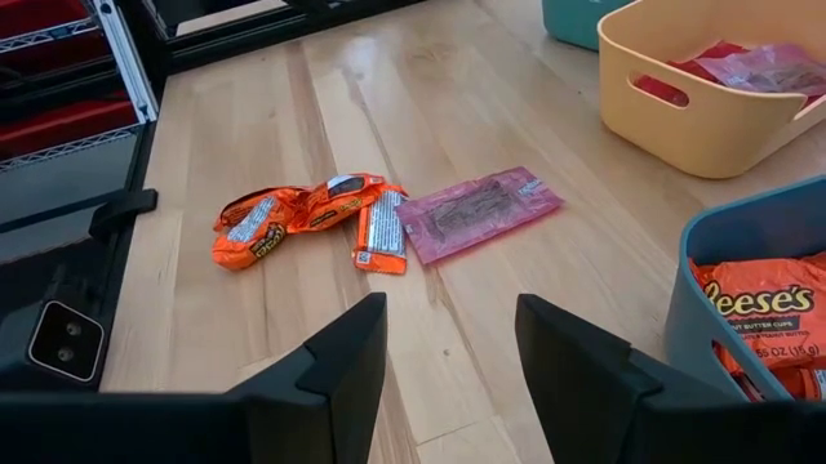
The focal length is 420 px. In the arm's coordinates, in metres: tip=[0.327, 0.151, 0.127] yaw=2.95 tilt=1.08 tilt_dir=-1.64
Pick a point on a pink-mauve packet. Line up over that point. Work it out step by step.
Pink-mauve packet: pixel (452, 219)
Where the gripper would land: (495, 442)
Gap right in the picture ≈ -0.012 m
Gap up in the picture ≈ 0.152 m
Picture right, in the arm's axes = (cos(yaw), sin(yaw)) = (cos(2.95), sin(2.95)) = (-0.982, 0.190)
Picture up, in the arm's axes = (-sin(yaw), cos(yaw)) = (-0.190, -0.982)
Move = gap right × picture right + gap up × picture up = -0.012 × (-0.982, 0.190) + 0.152 × (-0.190, -0.982) = (-0.017, -0.152) m
Target = tip + move = (0.327, 0.151) + (-0.017, -0.152) = (0.310, -0.001) m
Length of the move = √((-0.017)² + (-0.152)²) = 0.153 m
Lined up before the move (within 0.02 m)? 0.153 ≥ 0.02, so no
